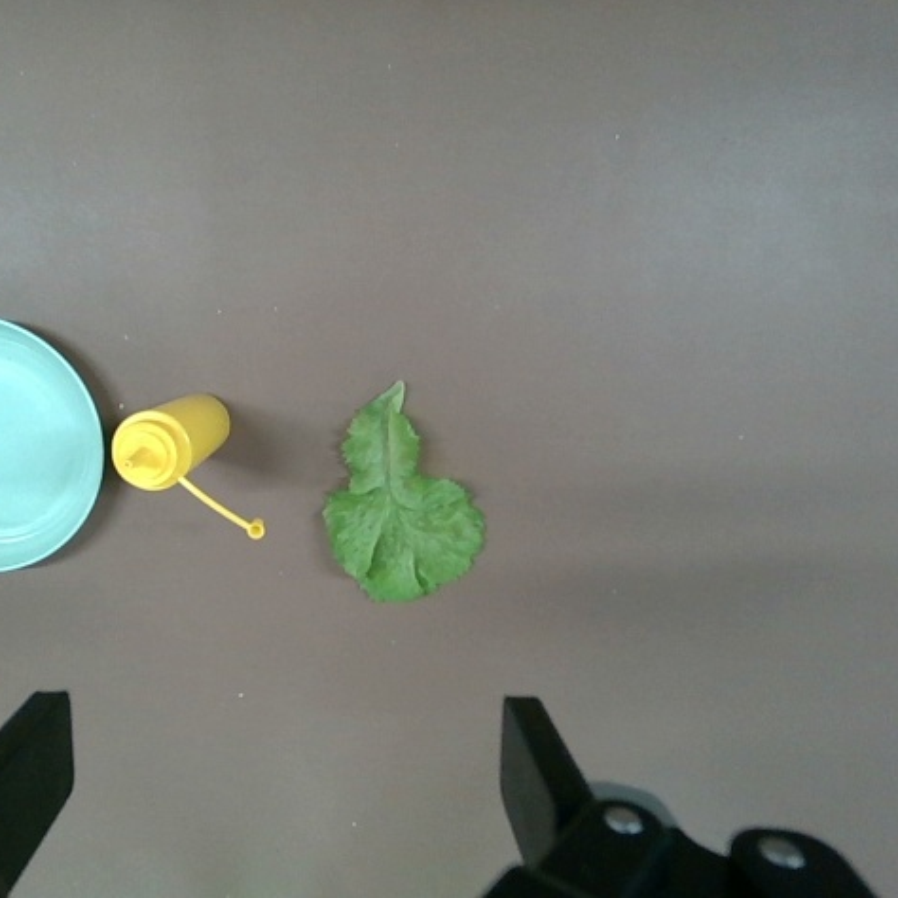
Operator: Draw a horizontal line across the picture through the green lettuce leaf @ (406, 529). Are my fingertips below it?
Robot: yes
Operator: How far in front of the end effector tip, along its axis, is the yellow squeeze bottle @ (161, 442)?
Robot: 26.0 cm
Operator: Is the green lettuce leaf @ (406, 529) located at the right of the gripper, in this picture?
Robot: yes
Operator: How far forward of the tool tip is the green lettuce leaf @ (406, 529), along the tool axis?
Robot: 39.8 cm
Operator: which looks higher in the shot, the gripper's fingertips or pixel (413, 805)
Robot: the gripper's fingertips
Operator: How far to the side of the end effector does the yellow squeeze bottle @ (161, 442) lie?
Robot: left by 8.9 cm
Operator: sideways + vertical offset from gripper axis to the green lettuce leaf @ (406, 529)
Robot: right by 6.4 cm, down by 5.1 cm
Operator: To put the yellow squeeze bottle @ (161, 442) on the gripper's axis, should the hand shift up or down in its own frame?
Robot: up
